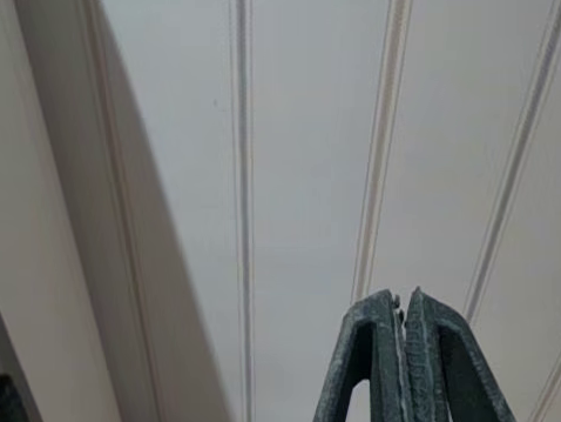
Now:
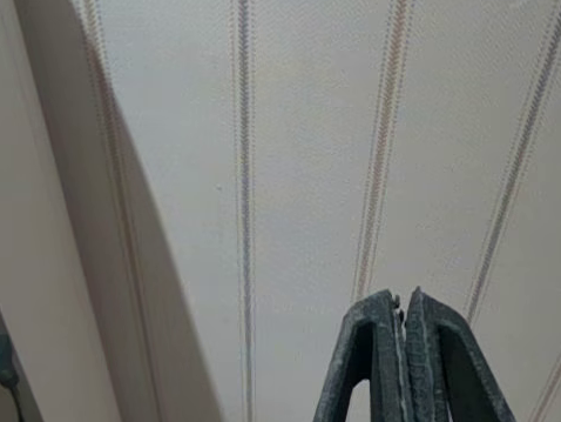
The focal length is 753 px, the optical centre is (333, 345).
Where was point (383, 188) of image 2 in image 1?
[396, 96]
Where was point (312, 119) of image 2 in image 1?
[318, 11]
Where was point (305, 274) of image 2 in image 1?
[309, 203]
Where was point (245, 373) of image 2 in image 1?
[244, 323]
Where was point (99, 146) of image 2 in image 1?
[80, 51]
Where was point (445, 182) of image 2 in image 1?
[466, 87]
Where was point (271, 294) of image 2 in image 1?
[272, 229]
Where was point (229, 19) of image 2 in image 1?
out of view
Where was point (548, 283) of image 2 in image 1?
out of view
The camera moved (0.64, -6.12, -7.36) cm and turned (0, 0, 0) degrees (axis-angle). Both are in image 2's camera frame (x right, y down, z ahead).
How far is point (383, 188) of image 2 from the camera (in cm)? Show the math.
In image 1: (396, 96)
Lens distortion: small
Corrected for the turn = (396, 96) rotated by (0, 0, 0) degrees = (396, 96)
Shift in y = 96 - 188 = -92 px
Pixels from centre = 96 - 345 = -249 px
Depth = (focal length * move down - pixels from centre * move ahead) / shift = (753 * (-6.12) - (-249) * (-7.36)) / (-92) = (-4608.36 - 1832.64) / (-92) = -6441 / (-92) = 70.0 cm
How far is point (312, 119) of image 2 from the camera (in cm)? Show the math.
In image 1: (318, 11)
Lens distortion: small
Corrected for the turn = (318, 11) rotated by (0, 0, 0) degrees = (318, 11)
Shift in y = 11 - 119 = -108 px
Pixels from centre = 11 - 345 = -334 px
Depth = (focal length * move down - pixels from centre * move ahead) / shift = (753 * (-6.12) - (-334) * (-7.36)) / (-108) = (-4608.36 - 2458.24) / (-108) = -7066.6 / (-108) = 65.4 cm
